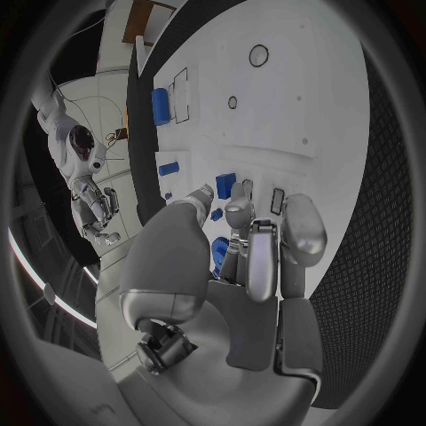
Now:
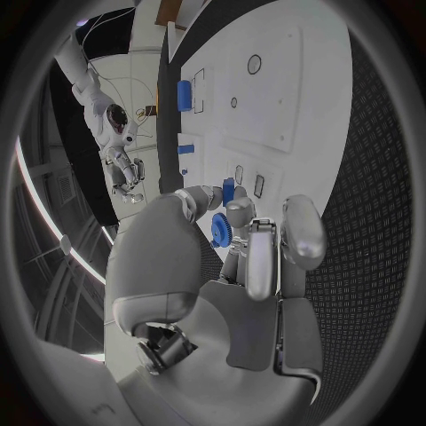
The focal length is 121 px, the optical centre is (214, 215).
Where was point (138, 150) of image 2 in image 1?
[111, 178]
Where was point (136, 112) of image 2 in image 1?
[106, 137]
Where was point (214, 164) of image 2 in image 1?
[208, 181]
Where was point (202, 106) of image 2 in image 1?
[188, 112]
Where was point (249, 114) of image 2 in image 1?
[258, 115]
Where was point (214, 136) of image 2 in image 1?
[205, 147]
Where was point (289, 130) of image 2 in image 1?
[314, 132]
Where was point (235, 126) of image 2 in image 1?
[237, 131]
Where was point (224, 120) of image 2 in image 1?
[219, 126]
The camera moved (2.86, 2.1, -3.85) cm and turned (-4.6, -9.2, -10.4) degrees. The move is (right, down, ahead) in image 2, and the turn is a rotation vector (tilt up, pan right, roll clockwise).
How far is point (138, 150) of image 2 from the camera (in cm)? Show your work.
Same point in image 1: (111, 178)
Lens distortion: too large to triangulate
Depth ≈ 137.5 cm
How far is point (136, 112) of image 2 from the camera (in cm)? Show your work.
Same point in image 1: (106, 137)
Lens distortion: too large to triangulate
Depth ≈ 108.3 cm
